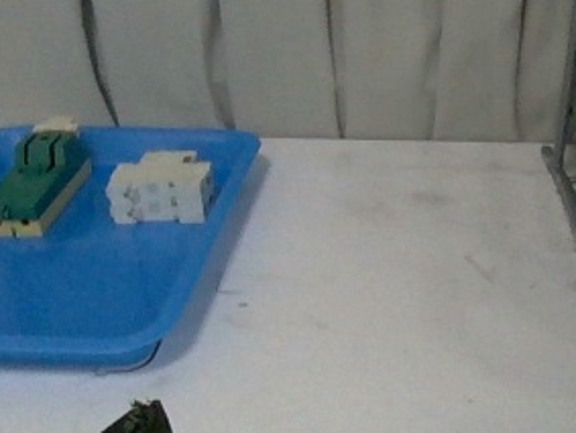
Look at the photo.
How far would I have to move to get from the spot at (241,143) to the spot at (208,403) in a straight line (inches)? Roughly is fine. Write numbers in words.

thirteen inches

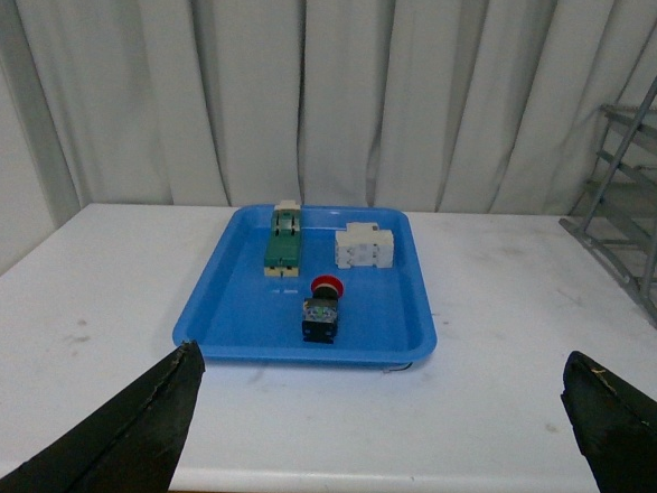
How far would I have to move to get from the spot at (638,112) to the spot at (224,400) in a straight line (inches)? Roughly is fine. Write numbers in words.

twenty-four inches

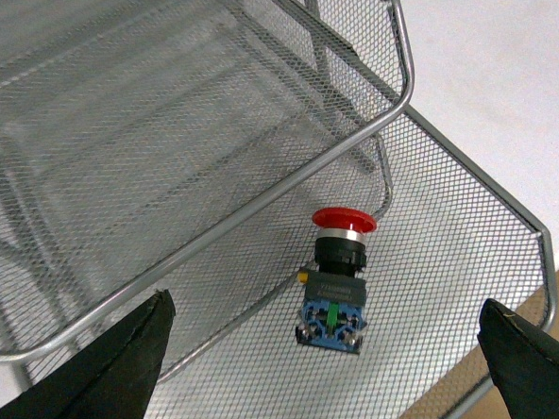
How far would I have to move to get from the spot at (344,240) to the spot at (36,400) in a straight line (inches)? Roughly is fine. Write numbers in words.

seven inches

